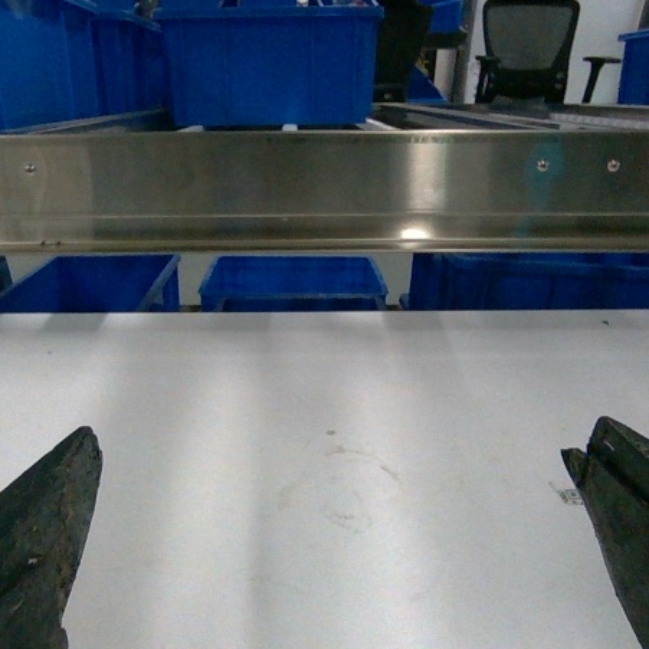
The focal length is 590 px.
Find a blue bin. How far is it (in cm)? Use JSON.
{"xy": [74, 282], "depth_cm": 156.6}
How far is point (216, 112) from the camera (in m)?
0.940
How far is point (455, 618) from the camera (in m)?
0.300
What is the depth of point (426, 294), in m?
1.015
